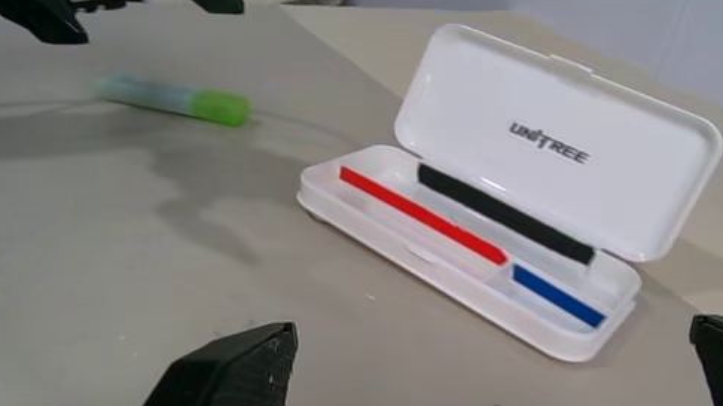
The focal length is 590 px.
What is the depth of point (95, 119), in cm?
40.0
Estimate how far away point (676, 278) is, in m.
0.356
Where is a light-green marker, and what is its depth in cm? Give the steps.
Location: (176, 97)
Endpoints: (102, 83), (250, 114)
Apparent size = √((250 - 102)² + (114 - 83)²) = 151 px
True size ≈ 11.1 cm
Distance from the camera = focal length × true size / apparent size = 590 × 11.1 / 151 = 43.4 cm
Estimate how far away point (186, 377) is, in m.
0.073
